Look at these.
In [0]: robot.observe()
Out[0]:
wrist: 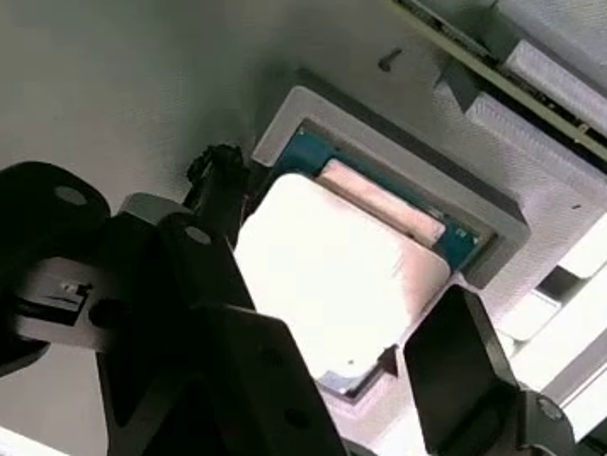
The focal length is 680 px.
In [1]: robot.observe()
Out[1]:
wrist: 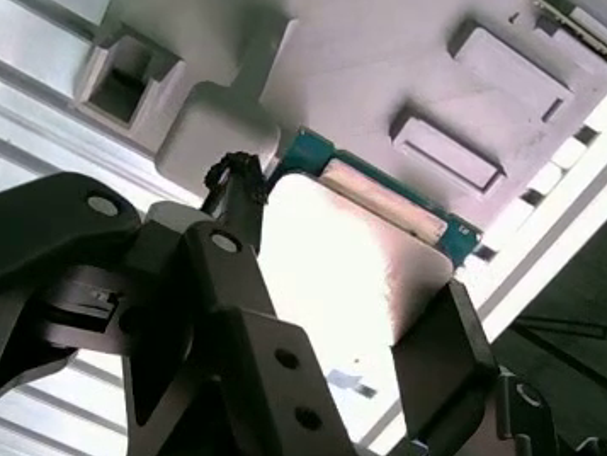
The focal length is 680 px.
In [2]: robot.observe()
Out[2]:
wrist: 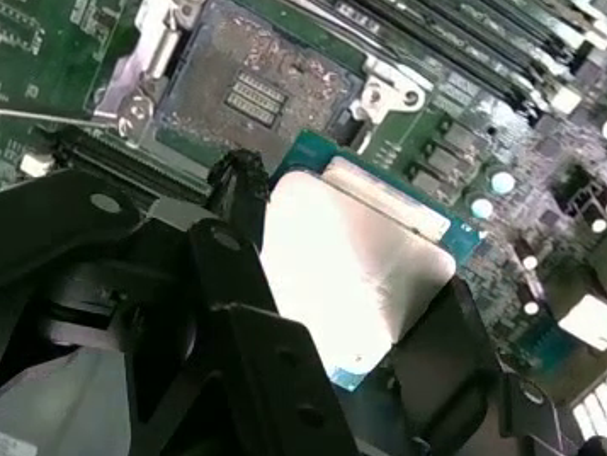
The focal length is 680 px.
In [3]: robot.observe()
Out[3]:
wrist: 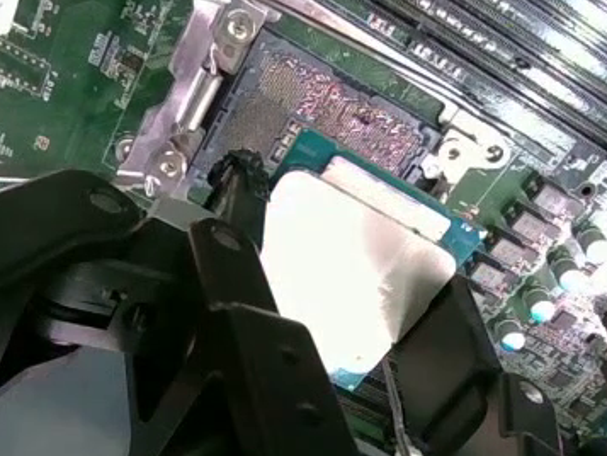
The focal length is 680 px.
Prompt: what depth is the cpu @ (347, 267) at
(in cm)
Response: The range from the camera to the cpu @ (347, 267) is 14.4 cm.

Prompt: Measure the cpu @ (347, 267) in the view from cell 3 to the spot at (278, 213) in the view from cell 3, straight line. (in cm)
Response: From the cpu @ (347, 267) in the view from cell 3 to the spot at (278, 213) in the view from cell 3 it is 1.9 cm.

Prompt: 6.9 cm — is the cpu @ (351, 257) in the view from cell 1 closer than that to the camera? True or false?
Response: false

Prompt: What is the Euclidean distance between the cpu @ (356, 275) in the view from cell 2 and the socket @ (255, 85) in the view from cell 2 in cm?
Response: The estimated distance from the socket @ (255, 85) in the view from cell 2 to the cpu @ (356, 275) in the view from cell 2 is 11.8 cm.

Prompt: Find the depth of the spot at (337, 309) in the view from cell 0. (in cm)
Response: The distance from the camera to the spot at (337, 309) in the view from cell 0 is 14.7 cm.

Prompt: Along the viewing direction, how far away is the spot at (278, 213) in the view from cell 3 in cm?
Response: In camera coordinates, the spot at (278, 213) in the view from cell 3 has a depth of 13.7 cm.

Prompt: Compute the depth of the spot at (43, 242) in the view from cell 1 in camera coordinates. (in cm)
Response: Looking through the camera, the spot at (43, 242) in the view from cell 1 is about 9.1 cm away.

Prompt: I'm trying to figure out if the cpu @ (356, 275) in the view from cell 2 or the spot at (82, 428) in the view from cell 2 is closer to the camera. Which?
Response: Weighing the cpu @ (356, 275) in the view from cell 2 against the spot at (82, 428) in the view from cell 2 for camera distance, the nearer is the cpu @ (356, 275) in the view from cell 2.

